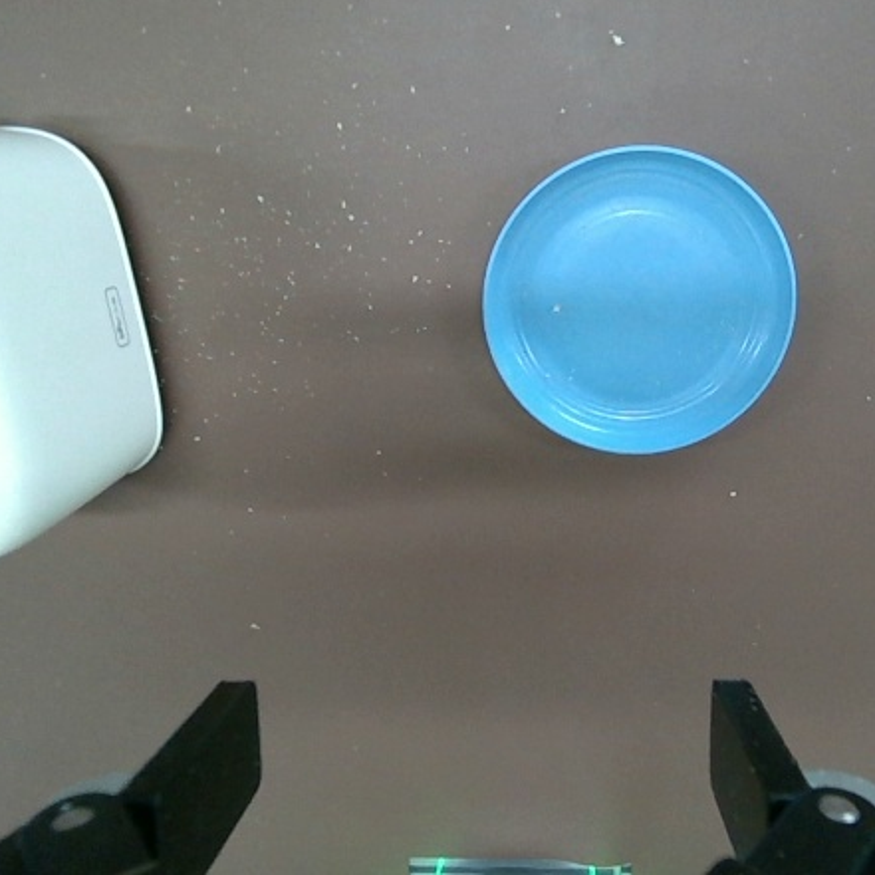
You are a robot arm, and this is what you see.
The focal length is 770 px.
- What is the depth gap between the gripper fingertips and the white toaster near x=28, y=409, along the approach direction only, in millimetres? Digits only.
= 234
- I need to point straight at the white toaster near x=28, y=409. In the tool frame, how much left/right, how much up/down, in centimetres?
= left: 25.2, up: 4.1
